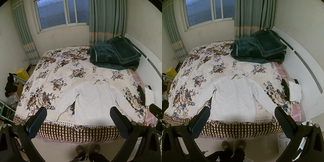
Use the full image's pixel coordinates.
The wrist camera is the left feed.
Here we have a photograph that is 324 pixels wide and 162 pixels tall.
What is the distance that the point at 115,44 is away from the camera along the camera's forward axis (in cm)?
109.0

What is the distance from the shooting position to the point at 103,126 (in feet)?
1.922

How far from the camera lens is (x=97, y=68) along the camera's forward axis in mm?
1092

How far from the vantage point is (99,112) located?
26.86 inches

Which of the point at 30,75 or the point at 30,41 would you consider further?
the point at 30,75

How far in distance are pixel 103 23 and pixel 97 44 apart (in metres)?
0.652

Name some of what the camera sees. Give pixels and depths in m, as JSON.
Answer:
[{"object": "bed", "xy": [57, 69], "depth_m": 1.107}, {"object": "white sweater", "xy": [95, 99], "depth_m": 0.775}]

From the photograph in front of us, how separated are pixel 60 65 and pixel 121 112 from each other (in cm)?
106.0

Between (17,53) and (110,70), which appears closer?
(110,70)

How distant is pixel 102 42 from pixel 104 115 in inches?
63.53

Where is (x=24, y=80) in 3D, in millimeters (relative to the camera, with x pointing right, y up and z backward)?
(-1322, 24, -1420)

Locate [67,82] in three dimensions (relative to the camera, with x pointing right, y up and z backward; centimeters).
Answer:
(-17.3, -1.9, -94.6)

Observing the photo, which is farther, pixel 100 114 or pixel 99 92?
pixel 99 92

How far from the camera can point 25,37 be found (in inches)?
51.47

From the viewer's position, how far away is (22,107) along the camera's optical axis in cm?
71.5

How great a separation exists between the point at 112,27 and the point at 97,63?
41.33 inches

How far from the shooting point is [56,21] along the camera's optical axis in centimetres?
137.6

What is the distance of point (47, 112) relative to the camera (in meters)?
0.690
